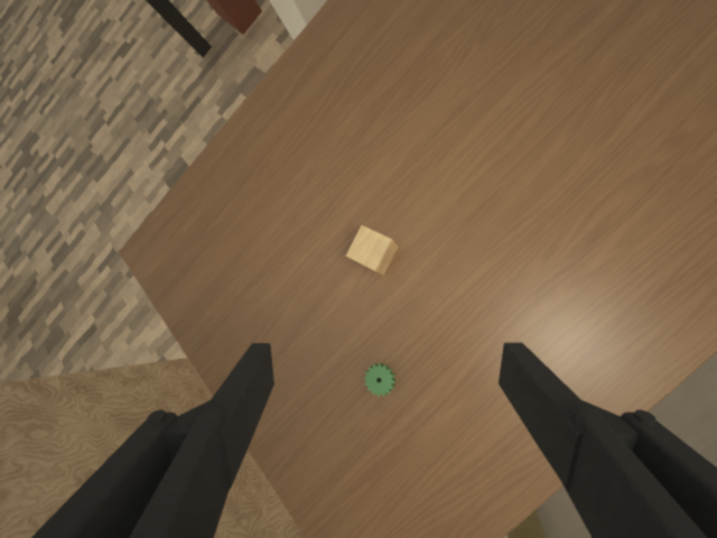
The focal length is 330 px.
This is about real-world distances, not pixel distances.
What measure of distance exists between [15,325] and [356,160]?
240.0 centimetres

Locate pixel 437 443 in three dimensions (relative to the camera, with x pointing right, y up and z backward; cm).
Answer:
(8.3, -18.3, -34.6)

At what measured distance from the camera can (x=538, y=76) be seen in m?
0.370

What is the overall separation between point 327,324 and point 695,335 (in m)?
0.357

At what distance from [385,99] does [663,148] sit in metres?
0.301

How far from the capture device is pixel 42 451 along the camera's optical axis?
21.02 inches

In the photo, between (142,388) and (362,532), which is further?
(142,388)

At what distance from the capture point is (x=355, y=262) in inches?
15.88

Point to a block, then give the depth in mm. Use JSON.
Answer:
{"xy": [372, 250], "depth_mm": 358}

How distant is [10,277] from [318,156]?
2441mm

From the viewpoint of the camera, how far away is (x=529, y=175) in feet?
1.172

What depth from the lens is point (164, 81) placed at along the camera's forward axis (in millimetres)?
1743

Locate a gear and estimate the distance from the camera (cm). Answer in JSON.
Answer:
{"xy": [384, 377], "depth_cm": 36.2}

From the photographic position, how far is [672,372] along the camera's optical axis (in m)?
0.296

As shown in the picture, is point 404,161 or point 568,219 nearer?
point 568,219

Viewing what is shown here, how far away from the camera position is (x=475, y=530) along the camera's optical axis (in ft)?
1.062

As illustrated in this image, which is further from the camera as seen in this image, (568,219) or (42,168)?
(42,168)

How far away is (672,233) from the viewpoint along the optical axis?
0.311m

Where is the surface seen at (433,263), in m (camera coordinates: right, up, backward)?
(0.085, 0.006, -0.375)
